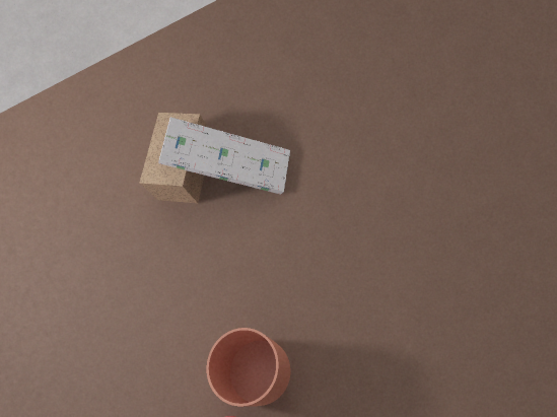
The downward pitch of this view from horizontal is 67°.
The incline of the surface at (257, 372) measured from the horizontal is 0°.
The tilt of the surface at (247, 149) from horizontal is 28°.
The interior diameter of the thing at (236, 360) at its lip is 68 millimeters.
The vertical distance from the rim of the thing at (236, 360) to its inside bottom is 76 millimeters.
